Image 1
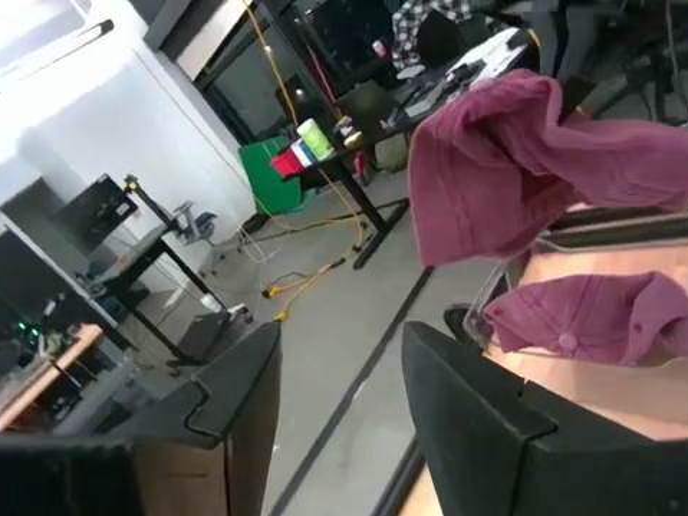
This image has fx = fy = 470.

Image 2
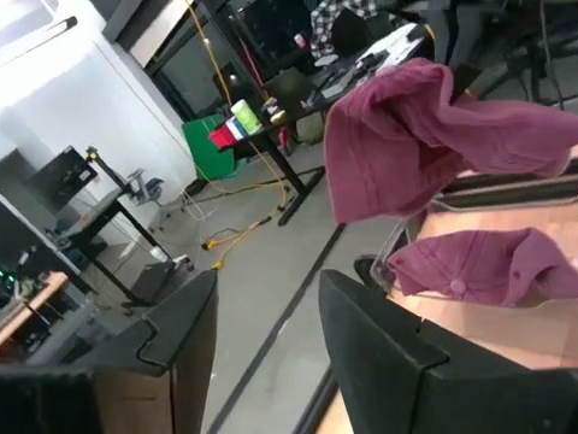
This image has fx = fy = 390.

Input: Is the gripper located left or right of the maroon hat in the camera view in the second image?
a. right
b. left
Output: b
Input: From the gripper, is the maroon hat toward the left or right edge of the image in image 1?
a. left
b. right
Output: b
